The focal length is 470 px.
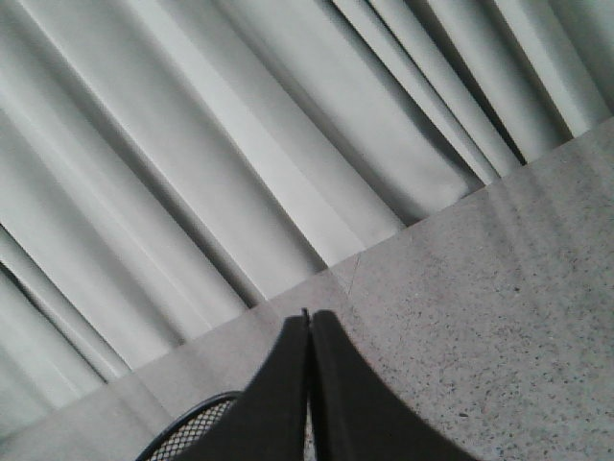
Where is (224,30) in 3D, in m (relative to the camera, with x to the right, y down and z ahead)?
(-0.111, -0.245, 0.610)

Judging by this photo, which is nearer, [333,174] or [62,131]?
[333,174]

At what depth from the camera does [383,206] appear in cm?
64.7

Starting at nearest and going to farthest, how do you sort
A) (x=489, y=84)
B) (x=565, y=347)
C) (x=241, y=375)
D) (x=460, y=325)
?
(x=565, y=347), (x=460, y=325), (x=241, y=375), (x=489, y=84)

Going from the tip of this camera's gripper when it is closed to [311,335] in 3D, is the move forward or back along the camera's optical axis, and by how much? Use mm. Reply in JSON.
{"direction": "back", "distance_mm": 18}

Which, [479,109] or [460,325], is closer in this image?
[460,325]

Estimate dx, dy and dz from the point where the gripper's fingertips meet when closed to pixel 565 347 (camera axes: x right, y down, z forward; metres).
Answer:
(0.154, 0.045, 0.170)

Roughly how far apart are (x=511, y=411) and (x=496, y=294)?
0.406 feet

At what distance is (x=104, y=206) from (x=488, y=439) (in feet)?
2.05

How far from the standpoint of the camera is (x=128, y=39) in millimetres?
646

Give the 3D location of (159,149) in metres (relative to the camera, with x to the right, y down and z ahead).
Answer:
(-0.212, -0.100, 0.662)

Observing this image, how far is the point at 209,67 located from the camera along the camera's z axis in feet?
1.97

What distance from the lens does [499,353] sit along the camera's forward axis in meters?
0.32

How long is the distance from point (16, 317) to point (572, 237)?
2.871 ft

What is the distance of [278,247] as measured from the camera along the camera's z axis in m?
0.69

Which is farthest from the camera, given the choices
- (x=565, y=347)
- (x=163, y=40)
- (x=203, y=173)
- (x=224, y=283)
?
(x=224, y=283)

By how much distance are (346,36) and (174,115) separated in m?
0.26

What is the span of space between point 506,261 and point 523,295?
6.0 cm

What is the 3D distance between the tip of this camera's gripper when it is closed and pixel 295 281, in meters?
0.59

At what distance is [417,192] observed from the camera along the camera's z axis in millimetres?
655

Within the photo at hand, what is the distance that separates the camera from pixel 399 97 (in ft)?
1.98

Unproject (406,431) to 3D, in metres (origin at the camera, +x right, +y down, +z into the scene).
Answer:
(0.013, 0.030, 0.066)

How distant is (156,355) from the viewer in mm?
813

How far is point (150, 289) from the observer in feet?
2.65

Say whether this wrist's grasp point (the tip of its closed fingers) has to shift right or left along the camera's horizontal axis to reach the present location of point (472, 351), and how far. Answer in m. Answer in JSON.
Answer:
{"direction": "right", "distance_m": 0.114}

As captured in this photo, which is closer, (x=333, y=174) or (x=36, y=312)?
(x=333, y=174)

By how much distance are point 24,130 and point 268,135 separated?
423 mm
